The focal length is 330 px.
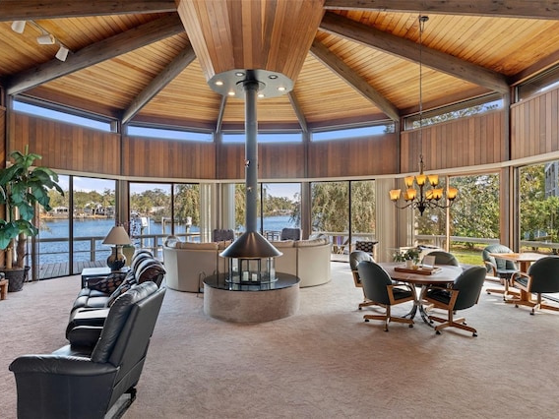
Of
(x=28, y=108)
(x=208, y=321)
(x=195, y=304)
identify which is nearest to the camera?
(x=208, y=321)

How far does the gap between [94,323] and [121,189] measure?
6412mm

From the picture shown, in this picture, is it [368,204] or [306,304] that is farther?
[368,204]

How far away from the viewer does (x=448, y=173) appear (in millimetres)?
7835

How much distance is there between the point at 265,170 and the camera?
997cm

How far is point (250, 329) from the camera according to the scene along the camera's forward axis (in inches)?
169

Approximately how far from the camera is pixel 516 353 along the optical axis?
3.59 meters

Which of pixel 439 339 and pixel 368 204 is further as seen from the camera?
pixel 368 204

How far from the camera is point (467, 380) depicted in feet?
9.87

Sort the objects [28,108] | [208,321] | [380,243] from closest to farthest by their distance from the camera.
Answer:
[208,321]
[28,108]
[380,243]

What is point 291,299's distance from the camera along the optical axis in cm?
484

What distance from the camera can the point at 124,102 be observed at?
27.9ft

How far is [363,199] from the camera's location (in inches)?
374

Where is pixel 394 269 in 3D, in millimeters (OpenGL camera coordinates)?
(1602, -833, -4723)

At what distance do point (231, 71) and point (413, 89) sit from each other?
5109 millimetres

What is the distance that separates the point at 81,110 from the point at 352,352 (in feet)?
26.6

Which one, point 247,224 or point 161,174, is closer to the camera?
point 247,224

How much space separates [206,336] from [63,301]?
122 inches

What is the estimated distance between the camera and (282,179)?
32.5 ft

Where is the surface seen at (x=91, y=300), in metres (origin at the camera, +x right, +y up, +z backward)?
(-2.25, -1.08, -3.94)

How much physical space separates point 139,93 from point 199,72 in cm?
193

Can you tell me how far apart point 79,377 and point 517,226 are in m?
7.53

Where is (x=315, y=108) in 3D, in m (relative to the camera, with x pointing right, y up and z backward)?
(0.98, 2.78, -9.24)
